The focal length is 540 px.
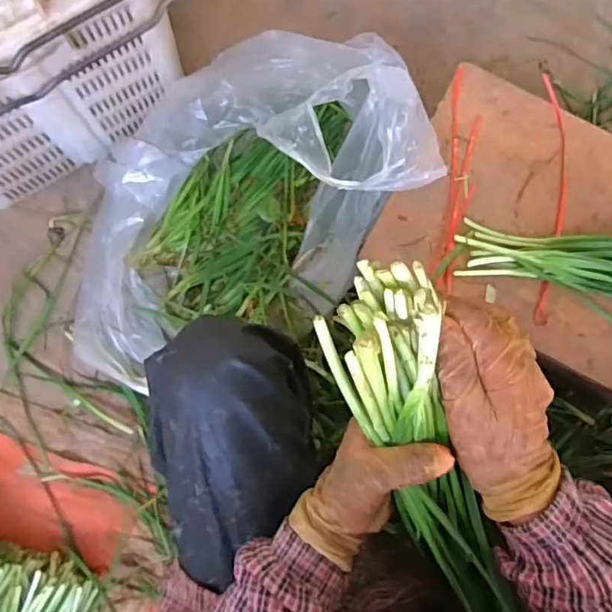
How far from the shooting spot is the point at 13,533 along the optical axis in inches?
34.04

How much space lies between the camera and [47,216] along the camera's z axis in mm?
955

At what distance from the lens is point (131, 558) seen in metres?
0.850

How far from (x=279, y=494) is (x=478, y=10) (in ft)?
3.307

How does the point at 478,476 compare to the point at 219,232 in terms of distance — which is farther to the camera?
the point at 219,232

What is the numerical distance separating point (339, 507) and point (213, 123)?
24.01 inches

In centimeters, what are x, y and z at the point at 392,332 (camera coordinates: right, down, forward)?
(5.6, 1.7, 32.9)

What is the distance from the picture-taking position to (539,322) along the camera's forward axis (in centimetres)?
64.6

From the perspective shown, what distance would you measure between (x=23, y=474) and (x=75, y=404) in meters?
0.120

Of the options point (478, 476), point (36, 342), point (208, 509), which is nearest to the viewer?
point (478, 476)

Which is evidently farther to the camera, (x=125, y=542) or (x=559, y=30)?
(x=559, y=30)

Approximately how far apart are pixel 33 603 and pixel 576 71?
4.138 ft

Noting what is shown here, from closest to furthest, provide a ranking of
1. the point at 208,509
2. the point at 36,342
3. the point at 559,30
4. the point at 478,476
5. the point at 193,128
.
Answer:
the point at 478,476, the point at 208,509, the point at 193,128, the point at 36,342, the point at 559,30

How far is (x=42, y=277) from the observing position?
3.060ft

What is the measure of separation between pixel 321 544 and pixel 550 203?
0.528 metres

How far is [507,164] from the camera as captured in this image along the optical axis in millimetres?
688

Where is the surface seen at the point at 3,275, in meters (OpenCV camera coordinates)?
(-0.477, -0.048, 0.930)

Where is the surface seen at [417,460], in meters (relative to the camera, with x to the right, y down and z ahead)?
(0.074, 0.100, 0.336)

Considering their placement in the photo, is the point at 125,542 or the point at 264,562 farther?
the point at 125,542

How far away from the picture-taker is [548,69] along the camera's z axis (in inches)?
39.29

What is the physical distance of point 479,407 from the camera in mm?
320

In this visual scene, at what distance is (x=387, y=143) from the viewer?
65.5 cm

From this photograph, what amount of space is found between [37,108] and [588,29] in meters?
1.001
